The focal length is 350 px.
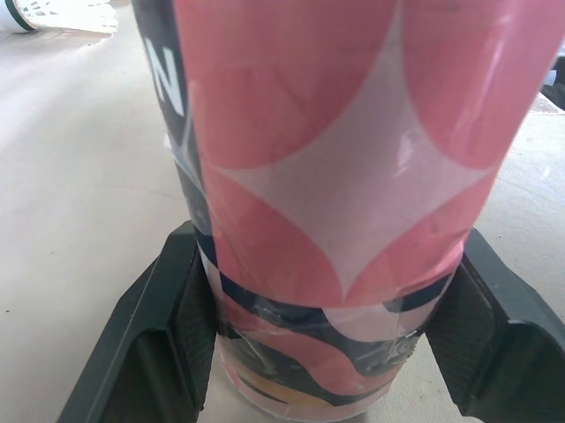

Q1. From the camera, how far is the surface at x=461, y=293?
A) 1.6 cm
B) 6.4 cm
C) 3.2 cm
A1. B

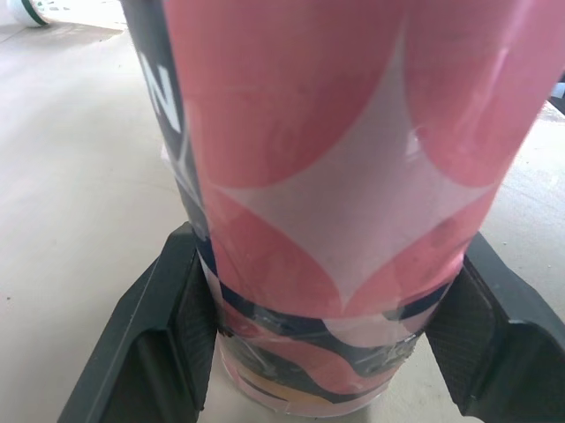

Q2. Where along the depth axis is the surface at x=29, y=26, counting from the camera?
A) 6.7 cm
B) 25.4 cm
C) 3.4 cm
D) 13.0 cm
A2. B

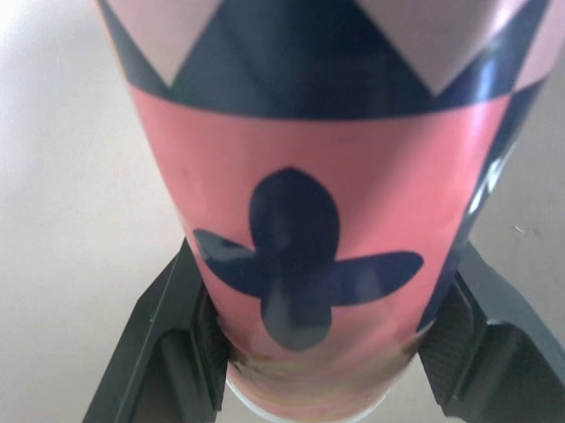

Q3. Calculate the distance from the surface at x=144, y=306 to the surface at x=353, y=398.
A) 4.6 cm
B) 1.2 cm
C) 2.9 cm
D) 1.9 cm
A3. A

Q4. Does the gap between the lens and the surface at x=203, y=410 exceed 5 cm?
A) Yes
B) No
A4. A

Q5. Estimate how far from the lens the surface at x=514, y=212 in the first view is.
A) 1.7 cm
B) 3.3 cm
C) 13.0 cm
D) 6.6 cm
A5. C

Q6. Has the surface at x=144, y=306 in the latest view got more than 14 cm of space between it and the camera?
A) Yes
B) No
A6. B

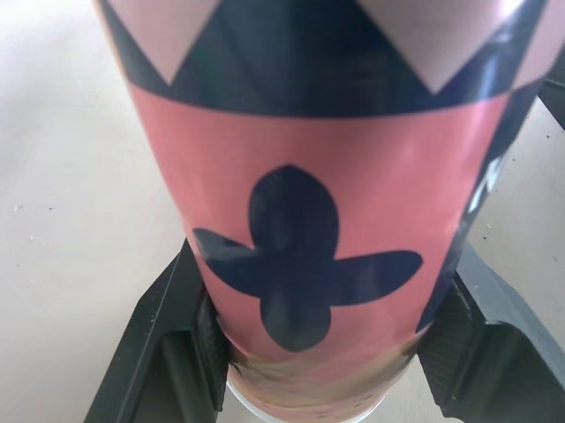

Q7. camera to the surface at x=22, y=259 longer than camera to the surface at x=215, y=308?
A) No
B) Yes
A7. B

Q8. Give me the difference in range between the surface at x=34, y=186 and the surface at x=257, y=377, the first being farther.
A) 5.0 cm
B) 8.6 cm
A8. B

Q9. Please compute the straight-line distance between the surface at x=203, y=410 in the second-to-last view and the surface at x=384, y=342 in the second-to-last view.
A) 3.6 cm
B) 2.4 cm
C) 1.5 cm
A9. A

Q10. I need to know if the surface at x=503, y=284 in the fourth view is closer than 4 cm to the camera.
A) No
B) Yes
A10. A

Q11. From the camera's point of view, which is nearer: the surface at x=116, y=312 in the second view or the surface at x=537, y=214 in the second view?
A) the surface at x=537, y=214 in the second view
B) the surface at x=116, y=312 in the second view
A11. B

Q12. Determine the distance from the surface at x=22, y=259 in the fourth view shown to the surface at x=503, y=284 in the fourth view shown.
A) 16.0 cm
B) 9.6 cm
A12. A

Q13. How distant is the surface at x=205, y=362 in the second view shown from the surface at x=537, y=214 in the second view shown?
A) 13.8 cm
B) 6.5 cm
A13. A

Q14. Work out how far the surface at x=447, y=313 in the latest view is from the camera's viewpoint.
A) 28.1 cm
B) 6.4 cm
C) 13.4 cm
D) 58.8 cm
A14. B

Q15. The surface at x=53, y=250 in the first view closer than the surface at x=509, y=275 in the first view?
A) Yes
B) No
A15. B

